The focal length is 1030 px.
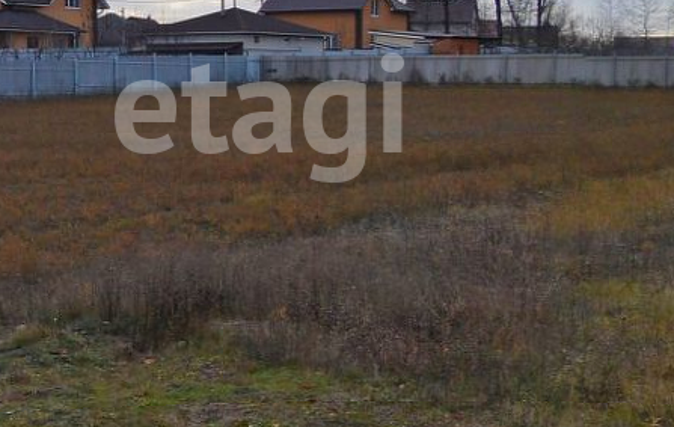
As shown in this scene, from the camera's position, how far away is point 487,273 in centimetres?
894

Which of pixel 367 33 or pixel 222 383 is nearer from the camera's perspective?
pixel 222 383

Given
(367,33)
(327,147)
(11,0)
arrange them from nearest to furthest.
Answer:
(327,147), (11,0), (367,33)

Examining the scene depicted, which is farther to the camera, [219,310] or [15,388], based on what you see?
[219,310]

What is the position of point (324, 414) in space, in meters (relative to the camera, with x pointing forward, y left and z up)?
(5.54, 0.07, -1.04)

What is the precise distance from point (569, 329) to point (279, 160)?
12.7 m

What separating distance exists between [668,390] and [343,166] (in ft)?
43.2

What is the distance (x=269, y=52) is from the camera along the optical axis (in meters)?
59.7

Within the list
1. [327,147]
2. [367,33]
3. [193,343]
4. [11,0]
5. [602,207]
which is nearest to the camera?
[193,343]

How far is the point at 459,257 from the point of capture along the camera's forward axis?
961 cm

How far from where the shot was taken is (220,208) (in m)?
14.0

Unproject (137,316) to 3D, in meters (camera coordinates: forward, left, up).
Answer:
(7.46, 1.44, -0.74)

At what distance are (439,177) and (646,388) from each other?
36.6 feet

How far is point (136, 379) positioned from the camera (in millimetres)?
6159

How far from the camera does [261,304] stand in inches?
306

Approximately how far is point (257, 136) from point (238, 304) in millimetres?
17545

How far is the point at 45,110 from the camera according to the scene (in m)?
34.4

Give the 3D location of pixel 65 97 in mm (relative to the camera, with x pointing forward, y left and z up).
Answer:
(41930, 11235, 4783)

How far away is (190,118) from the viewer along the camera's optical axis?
30352mm

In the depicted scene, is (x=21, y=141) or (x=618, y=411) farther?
(x=21, y=141)

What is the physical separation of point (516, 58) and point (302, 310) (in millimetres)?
44790

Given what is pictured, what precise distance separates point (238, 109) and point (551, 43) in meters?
42.4

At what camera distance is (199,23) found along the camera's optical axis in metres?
59.8
